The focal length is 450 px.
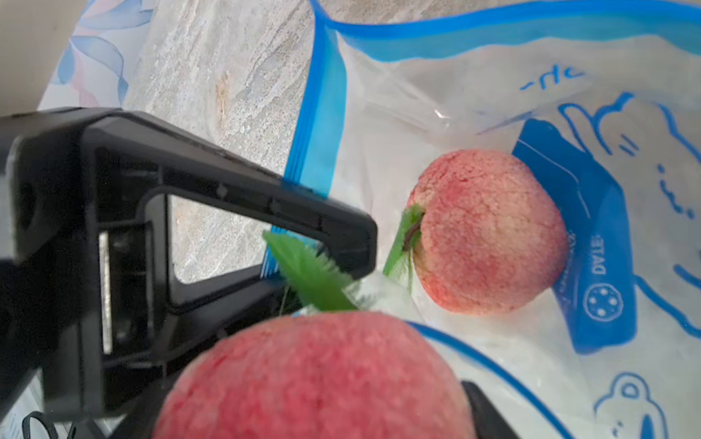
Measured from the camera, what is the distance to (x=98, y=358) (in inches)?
4.06

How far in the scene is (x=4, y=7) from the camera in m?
0.086

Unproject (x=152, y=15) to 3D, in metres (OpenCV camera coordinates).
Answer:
(-0.250, -0.239, 0.523)

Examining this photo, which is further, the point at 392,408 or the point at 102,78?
the point at 102,78

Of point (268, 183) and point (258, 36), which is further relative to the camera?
point (258, 36)

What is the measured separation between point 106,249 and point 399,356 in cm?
6.8

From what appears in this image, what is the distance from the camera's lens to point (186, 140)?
0.118m

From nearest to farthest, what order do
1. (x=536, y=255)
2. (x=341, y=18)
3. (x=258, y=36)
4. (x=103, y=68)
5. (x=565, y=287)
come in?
1. (x=536, y=255)
2. (x=565, y=287)
3. (x=341, y=18)
4. (x=258, y=36)
5. (x=103, y=68)

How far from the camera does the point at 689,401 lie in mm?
202

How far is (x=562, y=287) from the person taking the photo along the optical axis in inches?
8.57

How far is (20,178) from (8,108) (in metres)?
0.046

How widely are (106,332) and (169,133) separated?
1.88 inches

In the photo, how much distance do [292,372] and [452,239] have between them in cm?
12.5

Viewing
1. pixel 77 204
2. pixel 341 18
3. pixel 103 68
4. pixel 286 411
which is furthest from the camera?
pixel 103 68

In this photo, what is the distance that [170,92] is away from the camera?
0.466 metres

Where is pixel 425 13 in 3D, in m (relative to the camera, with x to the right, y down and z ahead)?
(0.050, -0.132, 0.296)

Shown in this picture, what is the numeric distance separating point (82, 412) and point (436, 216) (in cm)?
13.7

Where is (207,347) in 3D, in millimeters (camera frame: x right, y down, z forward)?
(-38, 30, 120)

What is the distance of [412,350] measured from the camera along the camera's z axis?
8.4 cm

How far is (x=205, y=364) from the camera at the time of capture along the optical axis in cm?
8.0

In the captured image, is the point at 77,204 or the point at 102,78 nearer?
the point at 77,204

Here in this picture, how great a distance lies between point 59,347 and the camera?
4.04 inches
